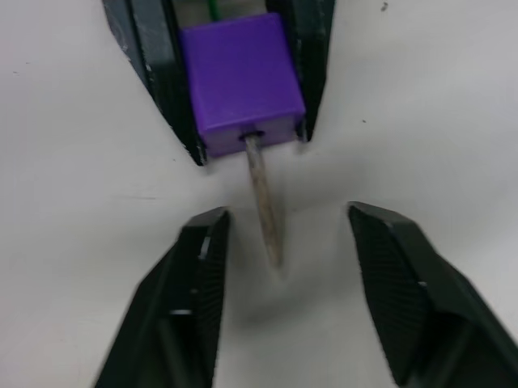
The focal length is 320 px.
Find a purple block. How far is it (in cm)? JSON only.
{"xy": [245, 92], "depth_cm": 8.1}
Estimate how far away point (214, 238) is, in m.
0.08
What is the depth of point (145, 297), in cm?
6.4
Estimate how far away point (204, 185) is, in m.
0.10
